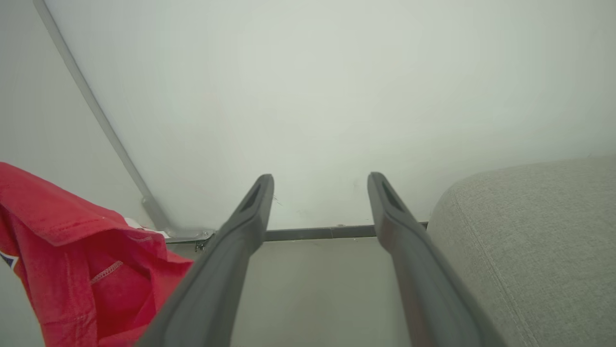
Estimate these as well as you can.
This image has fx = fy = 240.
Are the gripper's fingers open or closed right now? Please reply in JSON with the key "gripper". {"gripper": "open"}
closest to cam between the spot at (72, 270) and the seat at (530, 231)? The spot at (72, 270)
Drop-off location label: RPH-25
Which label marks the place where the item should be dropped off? The drop-off location label is RPH-25.
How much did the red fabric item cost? Can't tell from the photo.
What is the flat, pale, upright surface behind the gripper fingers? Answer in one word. Wall
